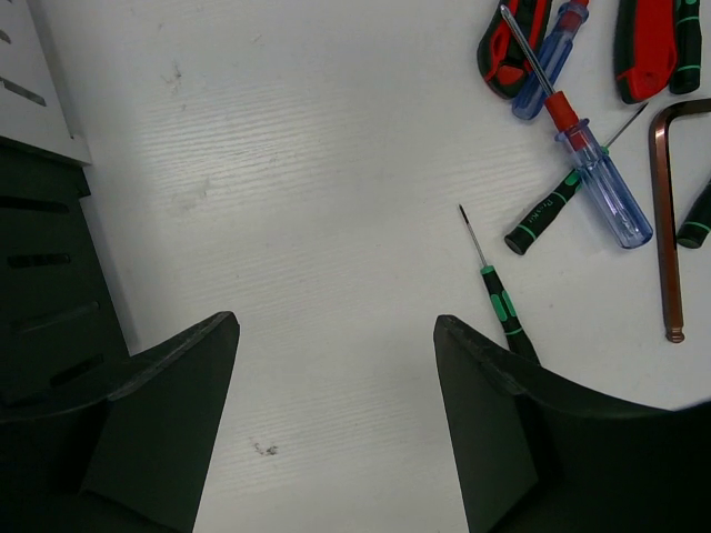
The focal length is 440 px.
Is the right half of the image free of the black-and-green screwdriver @ <519, 343>?
No.
Which way should the brown L-shaped hex key @ <662, 121> slide to get farther from the centre of the photo, right or left?
Right.
Cutting away the image from the top down, is the brown L-shaped hex key @ <662, 121> gone before the black-and-green screwdriver @ <519, 343>?
Yes.
To tap the black-and-green screwdriver @ <519, 343> on the edge farthest from the gripper, which edge should the gripper aim for, right or left as seen by the camera?
Right.
